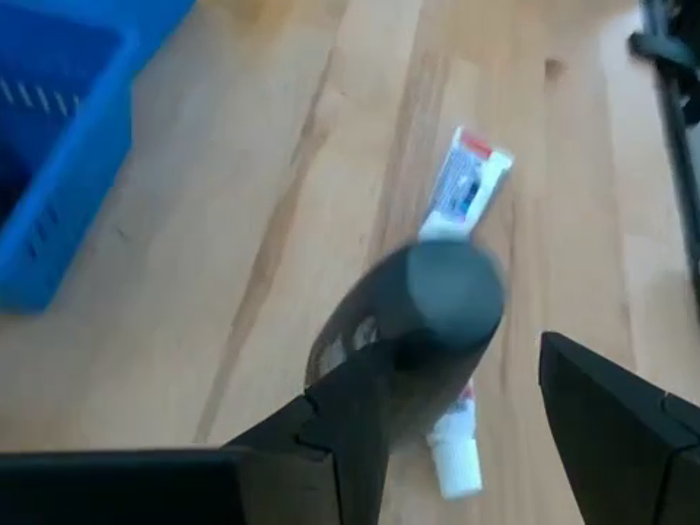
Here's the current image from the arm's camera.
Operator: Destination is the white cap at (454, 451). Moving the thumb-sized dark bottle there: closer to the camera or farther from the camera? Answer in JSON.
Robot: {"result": "farther"}
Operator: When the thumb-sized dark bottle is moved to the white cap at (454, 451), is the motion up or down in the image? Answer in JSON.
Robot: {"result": "down"}
